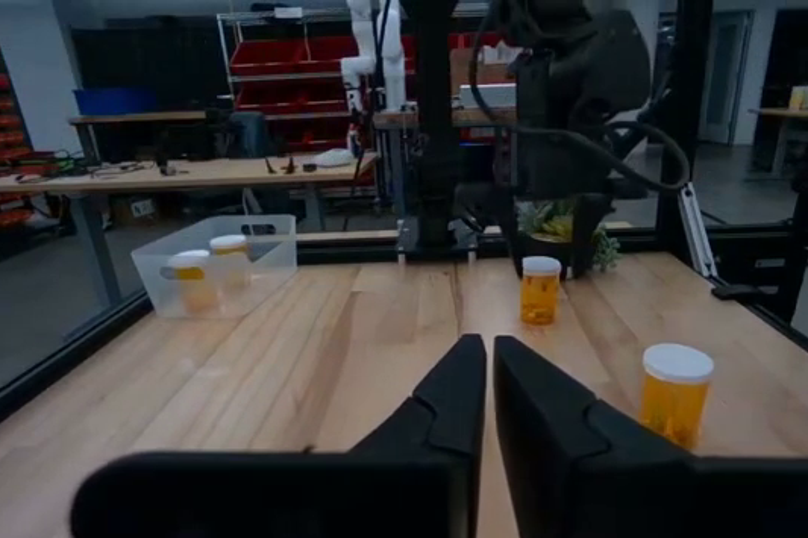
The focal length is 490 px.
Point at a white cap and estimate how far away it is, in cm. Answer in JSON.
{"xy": [678, 364], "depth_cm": 33.7}
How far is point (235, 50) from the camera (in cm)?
346.3
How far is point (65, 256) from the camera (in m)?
3.369
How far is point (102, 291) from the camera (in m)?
2.229
